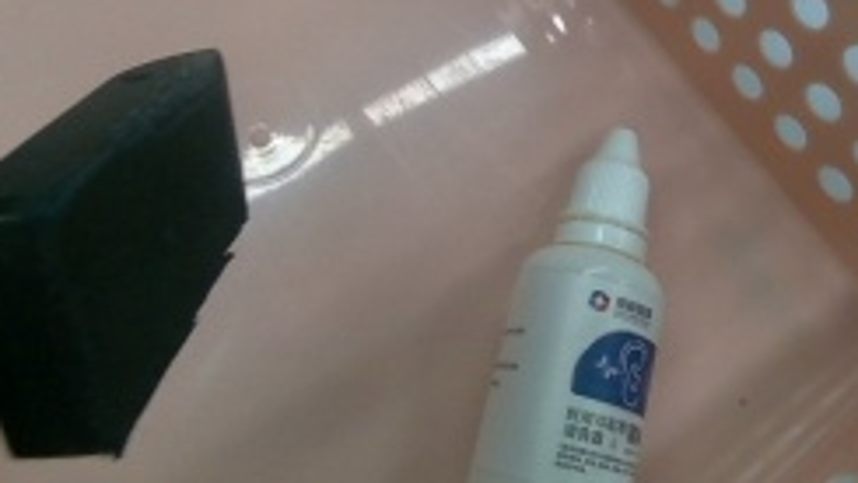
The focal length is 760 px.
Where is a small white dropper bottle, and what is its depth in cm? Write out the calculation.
Pixel: (569, 400)
Endpoints: (509, 317), (656, 349)
Size in pixels = √((656 − 509)² + (349 − 317)²) = 150 px
True size ≈ 2.9 cm
Distance from the camera = focal length × true size ÷ size in pixels = 760 × 2.9 ÷ 150 = 14.7 cm
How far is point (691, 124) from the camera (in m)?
0.193
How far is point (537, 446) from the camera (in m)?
0.136
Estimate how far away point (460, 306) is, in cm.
17.2
